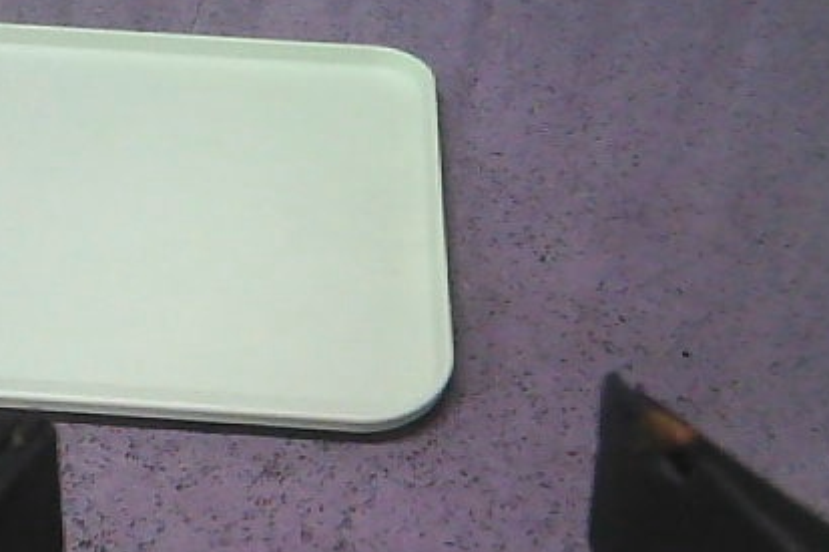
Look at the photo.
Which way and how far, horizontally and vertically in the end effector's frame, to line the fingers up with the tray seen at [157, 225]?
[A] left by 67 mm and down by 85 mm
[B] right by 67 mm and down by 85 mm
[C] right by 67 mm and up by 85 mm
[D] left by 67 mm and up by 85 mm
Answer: A
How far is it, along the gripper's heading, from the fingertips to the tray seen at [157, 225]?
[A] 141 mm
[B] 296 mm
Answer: B
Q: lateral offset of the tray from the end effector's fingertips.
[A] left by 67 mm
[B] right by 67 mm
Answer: A
